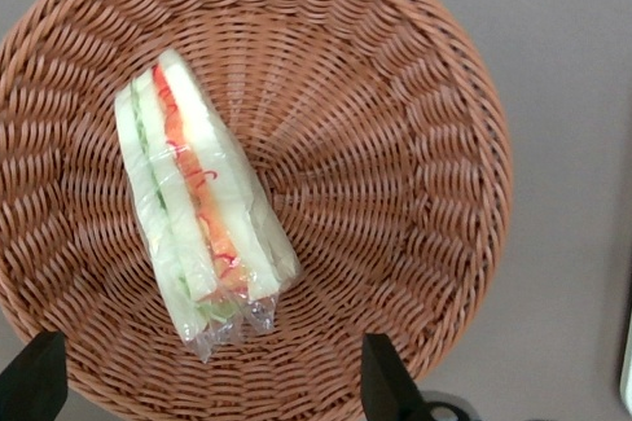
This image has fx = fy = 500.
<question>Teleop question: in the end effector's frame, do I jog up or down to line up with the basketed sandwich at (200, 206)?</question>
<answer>Up</answer>
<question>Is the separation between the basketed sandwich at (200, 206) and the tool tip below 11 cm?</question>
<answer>Yes</answer>
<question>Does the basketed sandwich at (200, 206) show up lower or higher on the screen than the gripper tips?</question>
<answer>Higher</answer>
